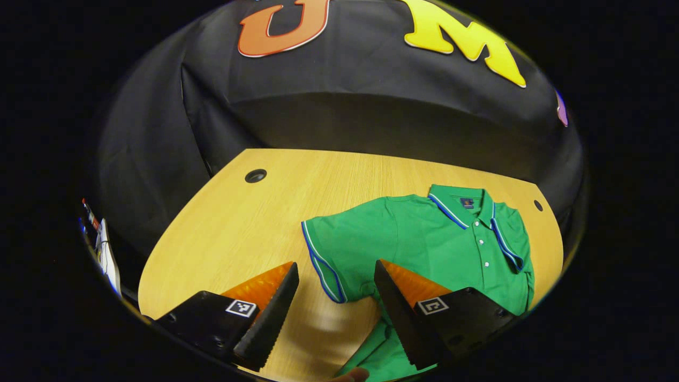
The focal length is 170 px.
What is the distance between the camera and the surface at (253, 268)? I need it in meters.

That's 0.186 m.

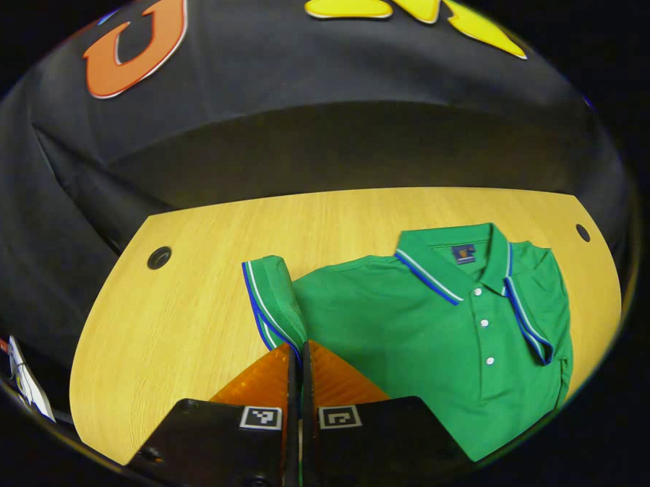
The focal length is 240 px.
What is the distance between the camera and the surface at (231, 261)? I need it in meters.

That's 0.301 m.

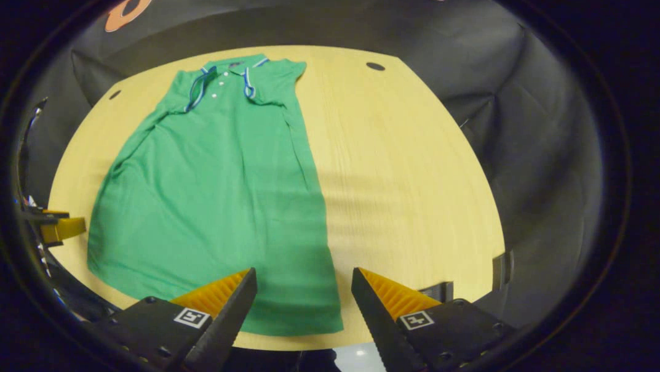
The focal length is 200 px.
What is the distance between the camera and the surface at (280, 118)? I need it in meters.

That's 0.278 m.

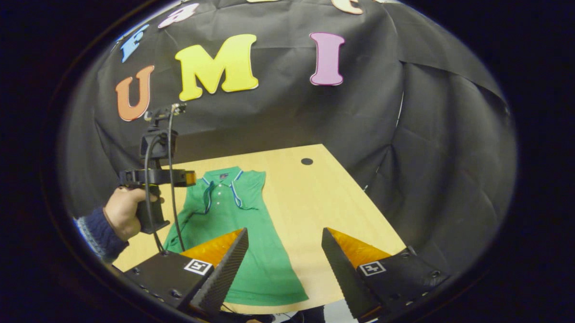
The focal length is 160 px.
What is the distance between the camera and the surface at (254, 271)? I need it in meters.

That's 0.265 m.

